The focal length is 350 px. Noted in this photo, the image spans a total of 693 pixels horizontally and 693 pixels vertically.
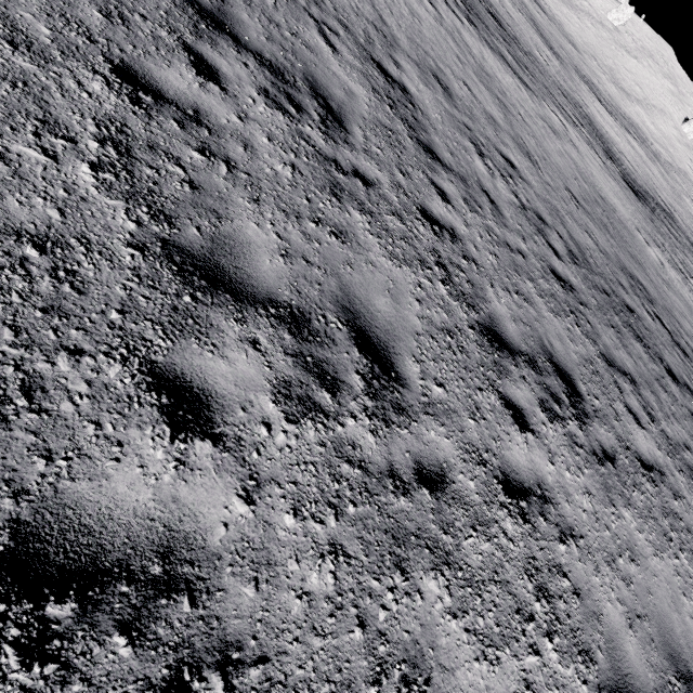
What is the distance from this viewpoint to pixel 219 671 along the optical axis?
192 centimetres

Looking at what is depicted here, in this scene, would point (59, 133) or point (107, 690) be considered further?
point (59, 133)

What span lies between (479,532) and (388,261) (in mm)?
3224

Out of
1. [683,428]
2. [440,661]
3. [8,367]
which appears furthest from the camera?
[683,428]

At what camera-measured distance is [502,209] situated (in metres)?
7.78

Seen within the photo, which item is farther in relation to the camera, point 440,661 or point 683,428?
point 683,428

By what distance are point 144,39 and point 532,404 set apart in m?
6.48

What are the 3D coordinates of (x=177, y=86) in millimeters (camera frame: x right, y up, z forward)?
(-1809, 2780, 3699)

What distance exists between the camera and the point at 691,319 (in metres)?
14.8

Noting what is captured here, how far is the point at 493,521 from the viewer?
3.58 meters

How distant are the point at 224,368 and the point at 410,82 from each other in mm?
8550

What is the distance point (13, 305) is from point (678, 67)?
10381cm

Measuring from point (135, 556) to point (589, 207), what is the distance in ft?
54.4

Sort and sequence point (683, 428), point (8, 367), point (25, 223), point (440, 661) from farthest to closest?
1. point (683, 428)
2. point (440, 661)
3. point (25, 223)
4. point (8, 367)

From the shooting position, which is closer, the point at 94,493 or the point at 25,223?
the point at 94,493

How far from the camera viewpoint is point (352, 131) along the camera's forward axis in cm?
546

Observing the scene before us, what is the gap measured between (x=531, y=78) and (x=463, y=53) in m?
10.2

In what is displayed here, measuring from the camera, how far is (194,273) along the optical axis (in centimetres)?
287

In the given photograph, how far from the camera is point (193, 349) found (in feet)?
8.53

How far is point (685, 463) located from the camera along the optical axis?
24.0ft

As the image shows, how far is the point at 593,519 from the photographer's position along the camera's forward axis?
15.1 ft

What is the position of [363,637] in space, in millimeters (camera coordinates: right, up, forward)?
(117, -2032, 2422)

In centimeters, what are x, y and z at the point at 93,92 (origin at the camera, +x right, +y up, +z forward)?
(-223, 224, 306)
